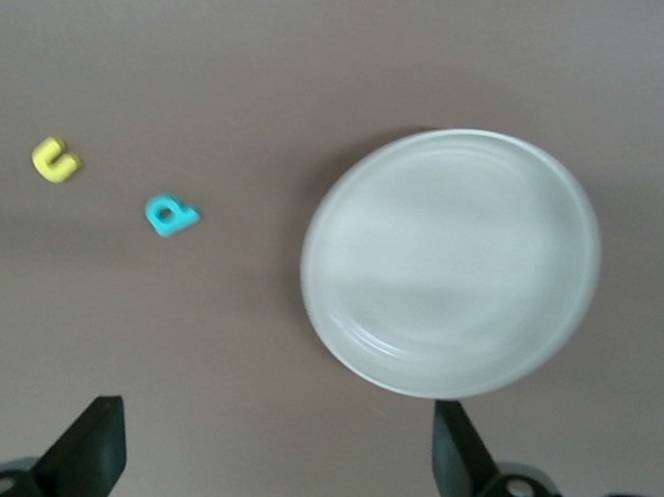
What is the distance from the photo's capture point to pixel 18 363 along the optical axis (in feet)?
1.306

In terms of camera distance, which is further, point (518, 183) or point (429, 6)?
point (518, 183)

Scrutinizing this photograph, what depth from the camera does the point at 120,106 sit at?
0.333 meters

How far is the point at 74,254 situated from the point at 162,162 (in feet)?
0.314

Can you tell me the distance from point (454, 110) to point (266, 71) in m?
0.125

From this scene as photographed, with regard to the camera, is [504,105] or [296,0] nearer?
[296,0]

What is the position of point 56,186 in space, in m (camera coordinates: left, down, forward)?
(0.188, -0.042, 0.350)

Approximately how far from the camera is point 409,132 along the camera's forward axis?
1.140 ft

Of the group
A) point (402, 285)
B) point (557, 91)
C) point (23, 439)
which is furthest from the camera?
point (23, 439)

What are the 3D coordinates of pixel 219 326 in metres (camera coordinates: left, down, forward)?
(0.084, 0.058, 0.394)

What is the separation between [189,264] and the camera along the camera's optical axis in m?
0.374

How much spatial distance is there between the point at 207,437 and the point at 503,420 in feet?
0.788

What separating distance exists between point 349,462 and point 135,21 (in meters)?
0.370

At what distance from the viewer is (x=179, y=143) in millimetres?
343

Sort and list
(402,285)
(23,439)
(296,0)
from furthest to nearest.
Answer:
(23,439) > (402,285) > (296,0)

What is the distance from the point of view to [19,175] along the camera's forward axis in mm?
346

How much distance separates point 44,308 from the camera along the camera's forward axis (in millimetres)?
382

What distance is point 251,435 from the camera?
1.412 ft

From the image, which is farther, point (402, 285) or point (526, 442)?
point (526, 442)

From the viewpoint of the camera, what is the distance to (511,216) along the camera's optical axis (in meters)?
0.367

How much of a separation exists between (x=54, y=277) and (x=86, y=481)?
0.942ft

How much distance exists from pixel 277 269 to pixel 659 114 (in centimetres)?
28.1

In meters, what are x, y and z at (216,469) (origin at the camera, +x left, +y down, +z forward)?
(0.096, 0.183, 0.442)
